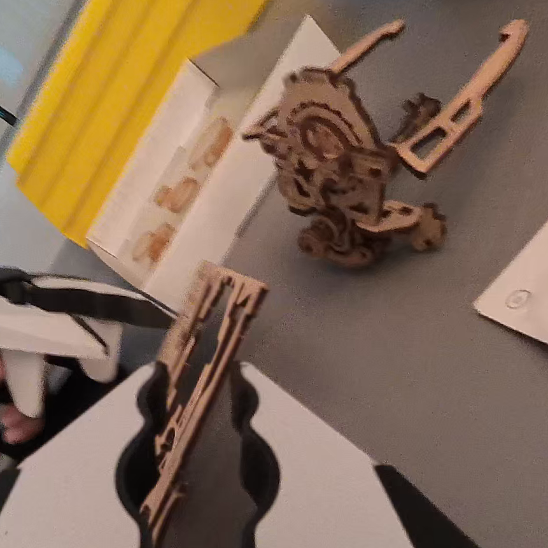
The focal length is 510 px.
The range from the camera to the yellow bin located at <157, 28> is 44.9 cm.
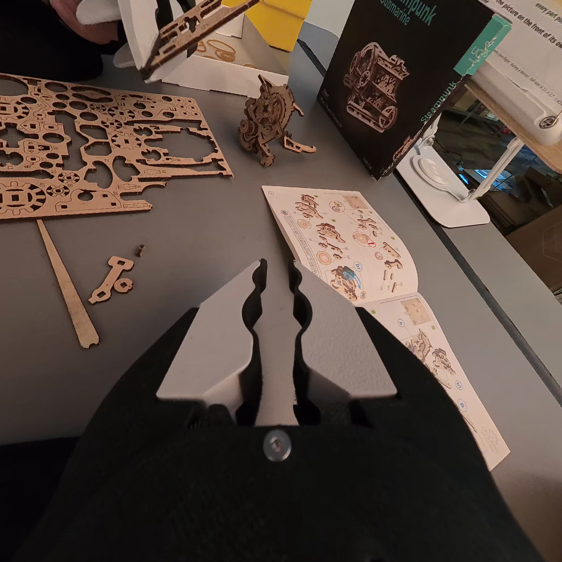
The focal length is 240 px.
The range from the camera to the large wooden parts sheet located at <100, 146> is 20.8 cm.
